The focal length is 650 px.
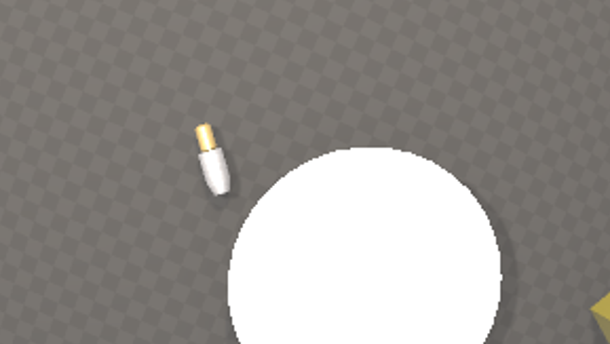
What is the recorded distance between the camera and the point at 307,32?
34.1cm

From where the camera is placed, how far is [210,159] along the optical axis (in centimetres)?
32.9

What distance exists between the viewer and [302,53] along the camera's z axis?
1.122ft

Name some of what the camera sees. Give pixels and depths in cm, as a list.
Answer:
- plug (212, 161): 33.0 cm
- bowl (364, 281): 34.8 cm

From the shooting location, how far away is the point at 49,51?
1.087 feet
